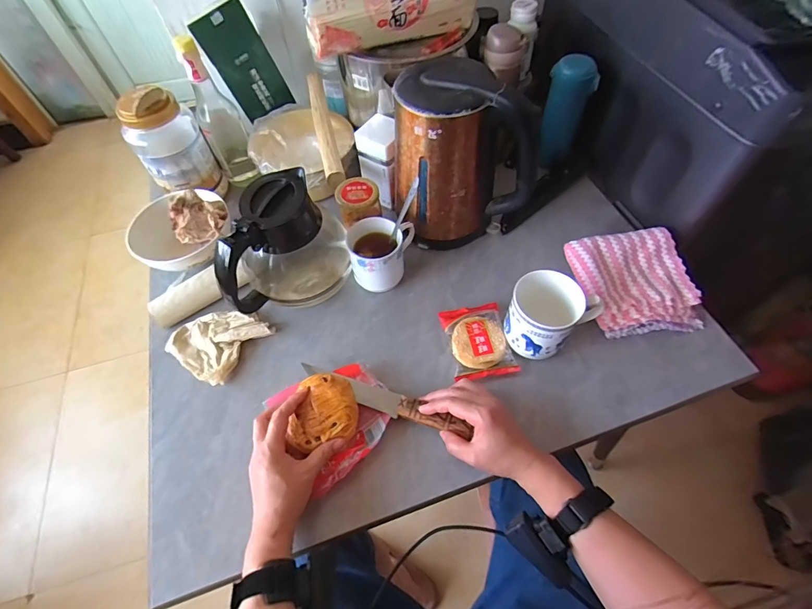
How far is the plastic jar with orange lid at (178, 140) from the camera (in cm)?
65.6
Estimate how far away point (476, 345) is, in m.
0.562
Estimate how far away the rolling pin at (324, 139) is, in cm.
68.3
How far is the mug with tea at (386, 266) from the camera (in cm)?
60.3
